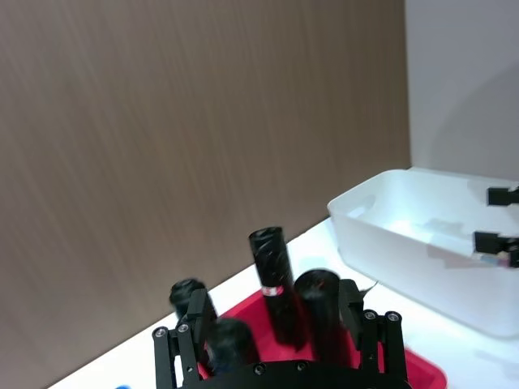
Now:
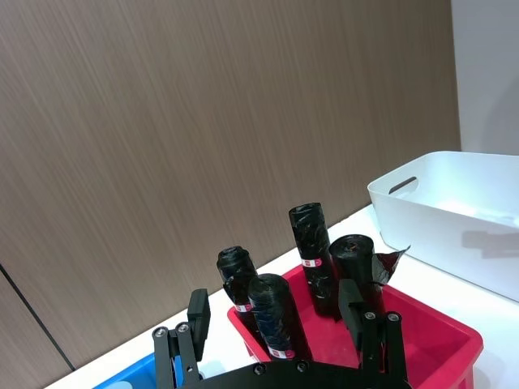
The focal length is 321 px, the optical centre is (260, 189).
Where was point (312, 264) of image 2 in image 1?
[273, 292]
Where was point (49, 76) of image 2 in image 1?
out of view
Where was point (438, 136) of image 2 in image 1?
[391, 151]
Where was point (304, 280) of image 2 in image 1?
[263, 307]
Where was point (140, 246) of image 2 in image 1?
[80, 271]
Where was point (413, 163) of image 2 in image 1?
[369, 181]
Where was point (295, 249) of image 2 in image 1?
[252, 266]
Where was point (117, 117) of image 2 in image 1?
[54, 125]
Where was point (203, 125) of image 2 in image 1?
[156, 136]
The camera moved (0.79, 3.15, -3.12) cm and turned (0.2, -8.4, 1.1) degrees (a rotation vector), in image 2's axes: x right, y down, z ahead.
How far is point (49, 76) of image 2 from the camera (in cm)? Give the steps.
In image 1: out of view, so can't triangulate
Estimated depth ≈ 43.4 cm
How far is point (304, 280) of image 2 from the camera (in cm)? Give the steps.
In image 1: (263, 307)
Lens distortion: small
Without the rotation = (263, 307) rotated by (-0.2, 8.4, -1.1) degrees = (313, 309)
Parallax in y = 309 - 280 = 29 px
Pixels from centre = 309 - 189 = 120 px
Depth = (focal length · move down - pixels from centre · move ahead) / parallax = (321 · 3.15 - 120 · (-3.12)) / 29 = (1011.15 - (-374.4)) / 29 = 1385.55 / 29 = 47.8 cm
